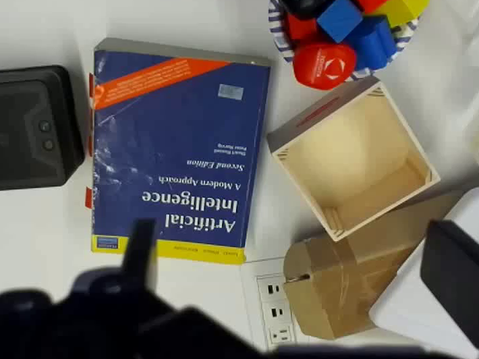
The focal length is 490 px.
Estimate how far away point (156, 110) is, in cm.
52.7
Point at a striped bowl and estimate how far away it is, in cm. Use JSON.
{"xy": [278, 24], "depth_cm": 50.6}
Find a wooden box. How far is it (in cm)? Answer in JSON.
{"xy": [354, 152], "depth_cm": 58.6}
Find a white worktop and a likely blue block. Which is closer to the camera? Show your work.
White worktop: pixel (17, 3), depth ≈ 51.4 cm
Likely blue block: pixel (340, 18), depth ≈ 45.1 cm
Depths: 45.1 < 51.4
Closer to the camera: likely blue block
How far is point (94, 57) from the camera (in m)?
0.506
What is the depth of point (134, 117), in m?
0.529
